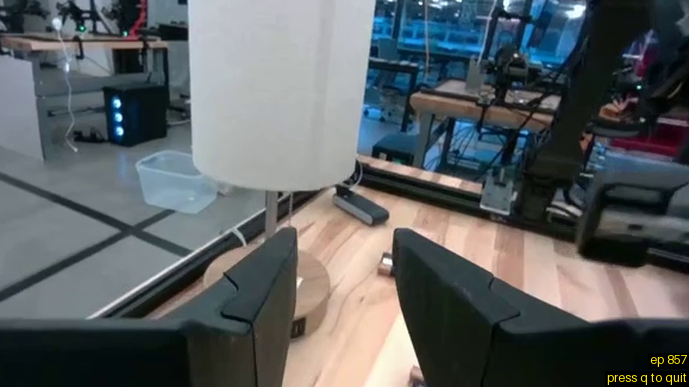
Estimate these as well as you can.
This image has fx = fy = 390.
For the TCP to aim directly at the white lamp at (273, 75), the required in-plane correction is 3.9 centimetres to the left and 3.1 centimetres up.
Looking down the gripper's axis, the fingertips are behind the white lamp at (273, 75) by 19.1 centimetres.
